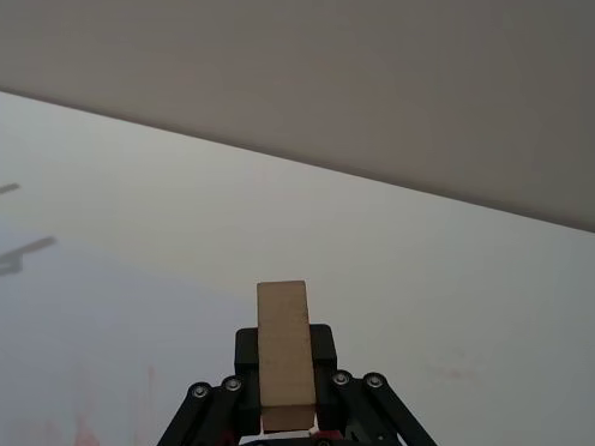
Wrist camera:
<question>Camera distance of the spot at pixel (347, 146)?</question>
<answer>Maybe 440 mm.</answer>
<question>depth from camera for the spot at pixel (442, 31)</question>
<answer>356 mm.</answer>
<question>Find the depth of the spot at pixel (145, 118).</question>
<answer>Roughly 486 mm.</answer>
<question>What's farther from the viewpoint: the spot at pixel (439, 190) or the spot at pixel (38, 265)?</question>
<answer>That would be the spot at pixel (439, 190).</answer>
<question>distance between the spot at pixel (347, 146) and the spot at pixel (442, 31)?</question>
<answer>The distance is about 128 mm.</answer>
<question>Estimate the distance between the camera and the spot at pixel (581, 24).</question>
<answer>It's roughly 330 mm from the lens.</answer>
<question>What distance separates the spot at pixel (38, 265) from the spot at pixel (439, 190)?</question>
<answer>The distance is about 338 mm.</answer>
